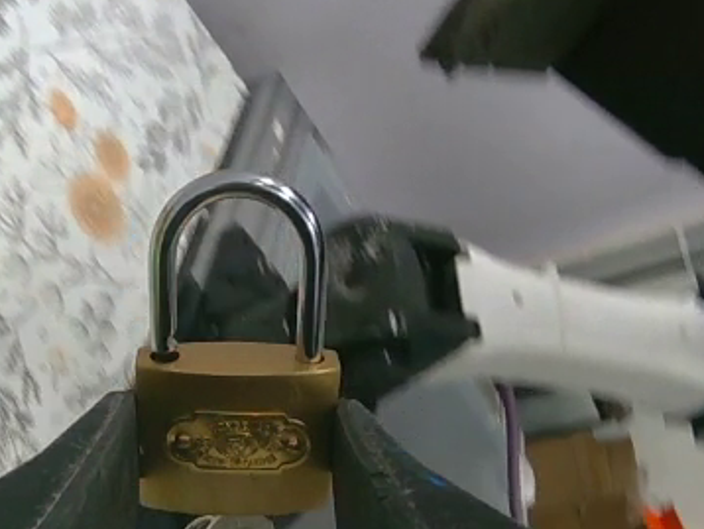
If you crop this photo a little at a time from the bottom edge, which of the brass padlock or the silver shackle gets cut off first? the brass padlock
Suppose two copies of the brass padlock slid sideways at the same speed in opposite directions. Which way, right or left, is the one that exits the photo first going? left
